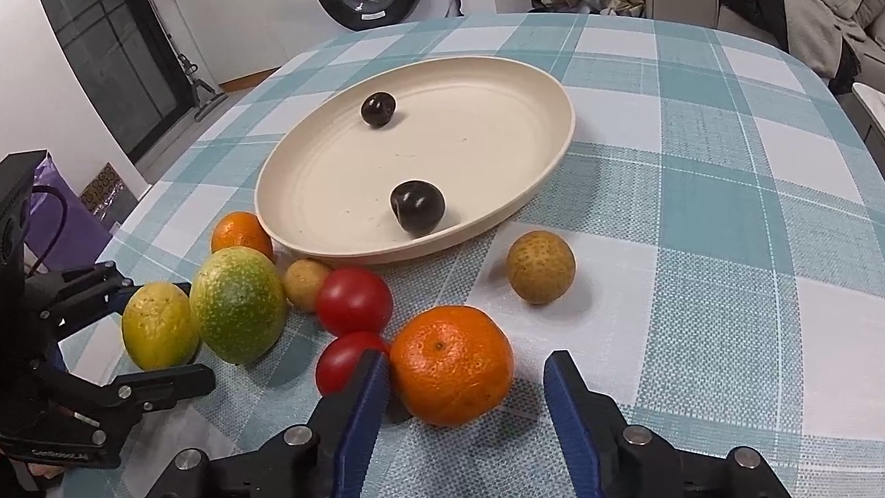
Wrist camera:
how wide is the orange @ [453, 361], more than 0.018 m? yes
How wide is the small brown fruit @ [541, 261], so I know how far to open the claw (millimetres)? Side to side, the width of the small brown fruit @ [541, 261] is about 26 mm.
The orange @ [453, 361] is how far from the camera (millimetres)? The z-distance from the camera to the orange @ [453, 361] is 114 mm.
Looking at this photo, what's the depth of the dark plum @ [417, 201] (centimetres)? The camera sees the dark plum @ [417, 201] at a depth of 17.4 cm.
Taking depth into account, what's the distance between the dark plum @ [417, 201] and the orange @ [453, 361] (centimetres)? The segment joining the dark plum @ [417, 201] and the orange @ [453, 361] has a length of 8.5 cm.
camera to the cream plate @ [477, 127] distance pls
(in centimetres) The depth of the cream plate @ [477, 127] is 23.5 cm.
